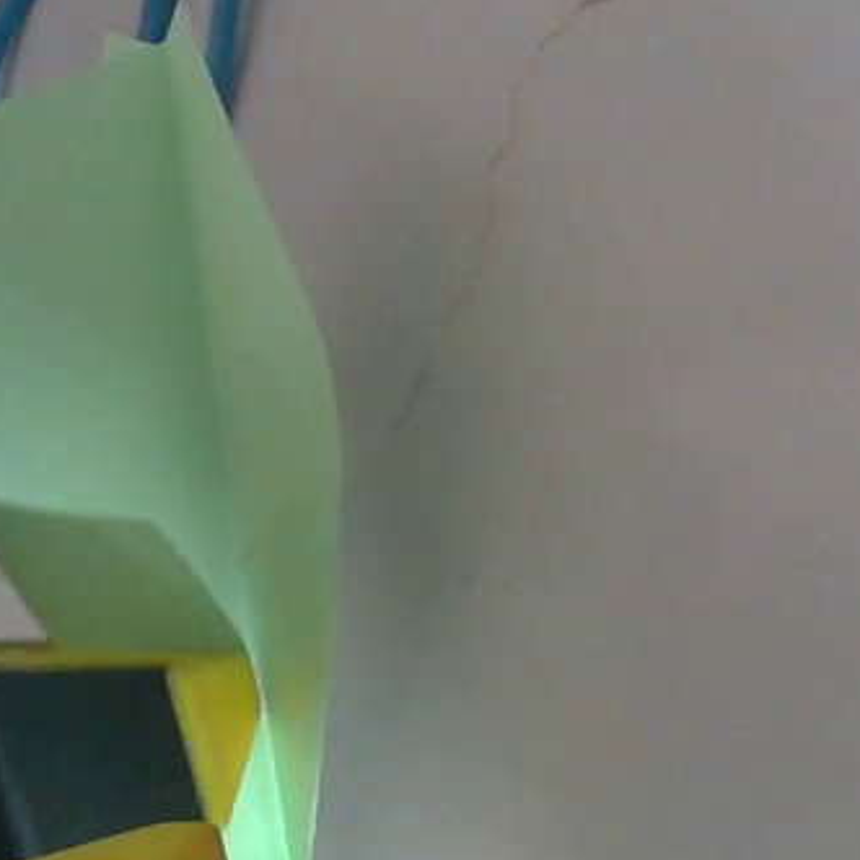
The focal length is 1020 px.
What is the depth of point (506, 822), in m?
0.236
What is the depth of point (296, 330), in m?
0.195
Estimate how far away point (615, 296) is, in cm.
22.1
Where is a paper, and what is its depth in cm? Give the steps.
Pixel: (102, 358)
Opposite edges: (22, 589), (327, 375)
Size in pixels = sqrt((327 - 22)^2 + (589 - 375)^2) = 373 px
Actual size: about 7.3 cm
Depth = focal length * actual size / size in pixels = 1020 * 7.3 / 373 = 20.0 cm
